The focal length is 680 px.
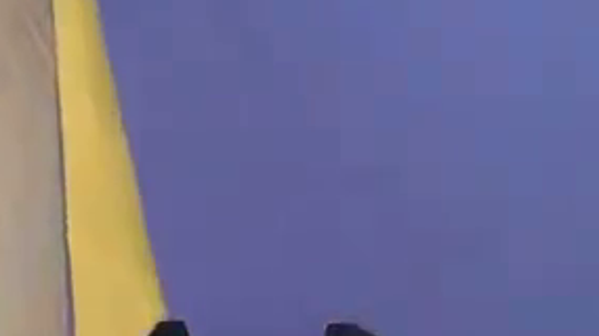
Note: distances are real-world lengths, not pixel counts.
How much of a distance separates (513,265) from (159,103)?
3.50 inches

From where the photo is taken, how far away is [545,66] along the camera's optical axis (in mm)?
169

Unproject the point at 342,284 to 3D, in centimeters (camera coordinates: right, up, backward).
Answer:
(0.8, -2.4, -14.3)

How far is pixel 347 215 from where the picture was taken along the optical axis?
151mm

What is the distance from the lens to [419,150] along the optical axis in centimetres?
15.8

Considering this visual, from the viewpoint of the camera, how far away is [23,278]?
0.15 metres

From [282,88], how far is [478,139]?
0.151 feet

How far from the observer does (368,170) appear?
0.510ft

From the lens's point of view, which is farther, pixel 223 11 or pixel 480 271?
pixel 223 11

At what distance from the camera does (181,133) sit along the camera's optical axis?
0.16m

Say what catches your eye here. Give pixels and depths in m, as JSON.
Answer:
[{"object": "purple sheet", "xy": [482, 110], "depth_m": 0.162}]

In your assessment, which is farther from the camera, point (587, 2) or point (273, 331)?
point (587, 2)

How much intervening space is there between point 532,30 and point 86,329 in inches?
4.93

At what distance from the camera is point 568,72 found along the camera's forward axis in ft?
0.55

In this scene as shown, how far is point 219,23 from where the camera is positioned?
17.8 centimetres

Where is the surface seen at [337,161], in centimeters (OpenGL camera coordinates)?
(0.8, 0.1, -15.7)

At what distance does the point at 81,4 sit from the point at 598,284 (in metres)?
0.14
